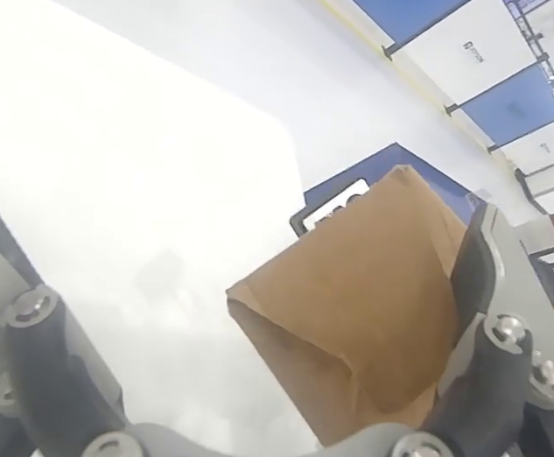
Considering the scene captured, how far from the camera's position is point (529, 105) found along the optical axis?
15.407ft

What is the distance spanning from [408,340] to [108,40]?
55.2 cm

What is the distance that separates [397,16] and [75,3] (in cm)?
297.2

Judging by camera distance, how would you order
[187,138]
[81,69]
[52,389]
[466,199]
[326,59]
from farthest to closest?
1. [326,59]
2. [466,199]
3. [187,138]
4. [81,69]
5. [52,389]

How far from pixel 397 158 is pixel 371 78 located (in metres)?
2.934

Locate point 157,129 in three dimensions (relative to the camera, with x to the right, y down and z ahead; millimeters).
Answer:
(-155, -129, 538)

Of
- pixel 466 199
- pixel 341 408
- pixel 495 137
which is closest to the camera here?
pixel 341 408

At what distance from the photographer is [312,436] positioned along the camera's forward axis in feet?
1.765

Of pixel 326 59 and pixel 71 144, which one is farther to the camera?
pixel 326 59

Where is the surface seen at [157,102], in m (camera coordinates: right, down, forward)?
(-0.162, -0.169, 0.553)

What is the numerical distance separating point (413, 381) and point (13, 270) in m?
0.104

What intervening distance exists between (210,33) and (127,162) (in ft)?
5.728

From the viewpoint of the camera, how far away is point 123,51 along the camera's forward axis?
0.539 meters

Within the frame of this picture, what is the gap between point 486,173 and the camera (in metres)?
5.061

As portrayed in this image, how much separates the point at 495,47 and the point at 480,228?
15.503 ft

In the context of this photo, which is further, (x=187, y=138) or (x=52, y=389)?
(x=187, y=138)

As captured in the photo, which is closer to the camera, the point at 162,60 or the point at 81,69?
the point at 81,69

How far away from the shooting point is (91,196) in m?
0.433

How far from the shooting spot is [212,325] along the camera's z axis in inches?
19.23

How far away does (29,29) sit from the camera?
1.459 feet

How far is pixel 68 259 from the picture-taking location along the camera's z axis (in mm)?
394

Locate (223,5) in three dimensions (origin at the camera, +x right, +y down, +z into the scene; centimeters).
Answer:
(-28.8, -119.7, 215.6)

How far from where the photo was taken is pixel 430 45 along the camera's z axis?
3896 millimetres
